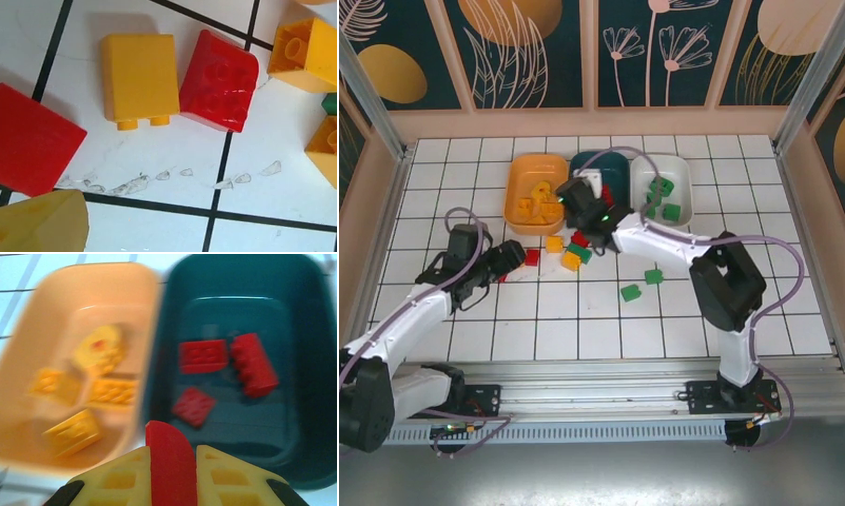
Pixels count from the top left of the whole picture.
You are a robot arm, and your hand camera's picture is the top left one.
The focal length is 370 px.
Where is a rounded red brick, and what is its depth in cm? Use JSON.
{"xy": [218, 80], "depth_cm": 18.2}
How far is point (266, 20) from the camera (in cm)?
22.5
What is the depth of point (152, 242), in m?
0.178
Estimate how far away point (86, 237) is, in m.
0.094
